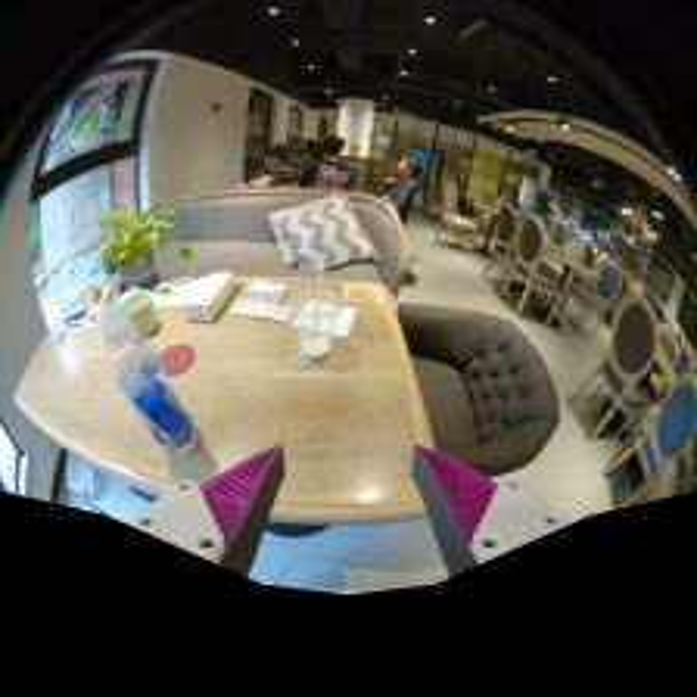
| the surface at (384, 499) z-depth | 32 cm. |
| more remote of the surface at (334, 378) and the zigzag cushion near (322, 231) | The zigzag cushion near (322, 231). |
| wooden table pixel | (297, 421) |
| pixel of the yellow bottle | Not in this picture. |
| the surface at (185, 281) depth estimate | 70 cm. |
